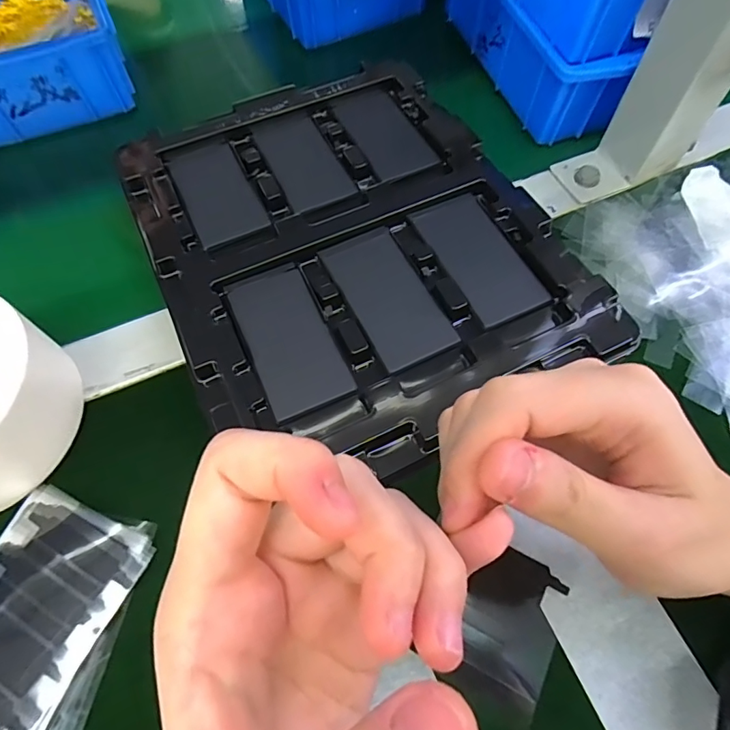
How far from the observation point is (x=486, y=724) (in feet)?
0.682

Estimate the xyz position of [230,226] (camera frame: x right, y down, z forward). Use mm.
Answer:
(-83, -85, 299)

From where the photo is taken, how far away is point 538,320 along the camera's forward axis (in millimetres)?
271

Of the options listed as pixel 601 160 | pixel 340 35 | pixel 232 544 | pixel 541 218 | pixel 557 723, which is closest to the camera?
pixel 232 544

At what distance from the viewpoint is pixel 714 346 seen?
11.22 inches

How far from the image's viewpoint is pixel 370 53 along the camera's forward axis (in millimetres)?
440

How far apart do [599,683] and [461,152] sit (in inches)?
11.81

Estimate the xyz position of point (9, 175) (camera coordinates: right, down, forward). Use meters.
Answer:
(-0.297, -0.159, 0.404)

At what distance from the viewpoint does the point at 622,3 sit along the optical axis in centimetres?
28.2

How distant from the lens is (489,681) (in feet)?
0.700

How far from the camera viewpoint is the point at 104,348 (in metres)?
0.296

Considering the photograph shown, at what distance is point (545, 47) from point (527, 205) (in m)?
0.119

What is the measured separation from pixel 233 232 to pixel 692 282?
288 millimetres

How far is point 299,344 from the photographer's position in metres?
0.260

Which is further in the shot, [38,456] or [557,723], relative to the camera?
[38,456]

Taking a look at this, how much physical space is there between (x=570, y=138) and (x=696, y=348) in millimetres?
188

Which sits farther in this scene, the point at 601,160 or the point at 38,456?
the point at 601,160

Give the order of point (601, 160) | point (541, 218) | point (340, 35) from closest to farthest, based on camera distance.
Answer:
point (541, 218), point (601, 160), point (340, 35)

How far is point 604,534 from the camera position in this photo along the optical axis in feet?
0.422

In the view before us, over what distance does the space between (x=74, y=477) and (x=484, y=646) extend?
0.751 ft

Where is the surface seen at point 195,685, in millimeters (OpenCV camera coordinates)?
(-36, 68, 102)

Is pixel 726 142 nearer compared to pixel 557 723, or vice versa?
pixel 557 723

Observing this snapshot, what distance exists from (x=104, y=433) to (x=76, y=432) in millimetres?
14
